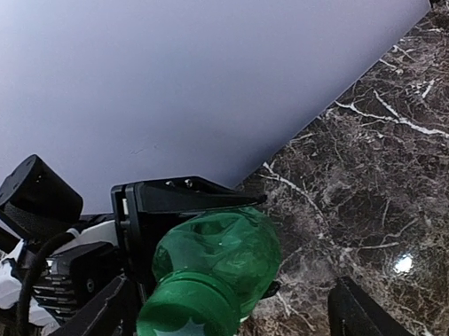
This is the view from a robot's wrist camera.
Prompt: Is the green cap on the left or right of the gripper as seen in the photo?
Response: left

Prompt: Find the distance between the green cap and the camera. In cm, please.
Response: 8

